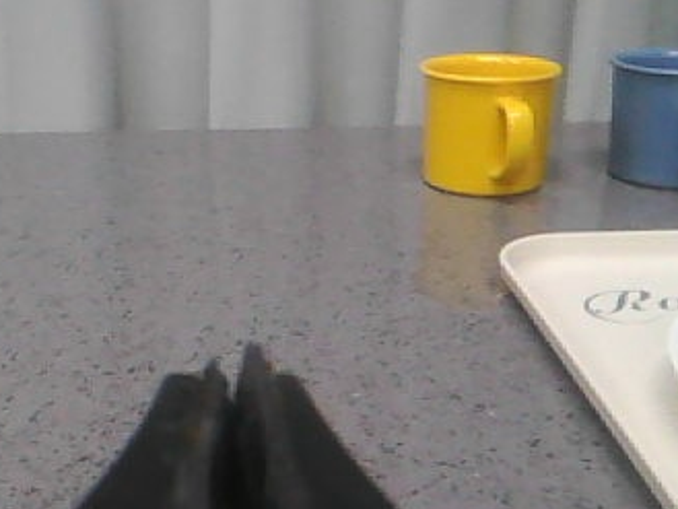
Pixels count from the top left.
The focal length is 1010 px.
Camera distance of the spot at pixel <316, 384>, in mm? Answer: 356 millimeters or so.
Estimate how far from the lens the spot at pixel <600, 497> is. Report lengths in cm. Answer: It's about 29.7 centimeters away.
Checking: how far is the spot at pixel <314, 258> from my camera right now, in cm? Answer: It's roughly 47.3 centimeters from the lens.
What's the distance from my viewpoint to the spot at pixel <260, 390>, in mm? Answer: I'd say 113 millimeters.
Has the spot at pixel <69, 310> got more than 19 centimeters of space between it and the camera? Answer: yes
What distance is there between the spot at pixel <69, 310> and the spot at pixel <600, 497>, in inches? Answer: It comes to 8.7 inches.
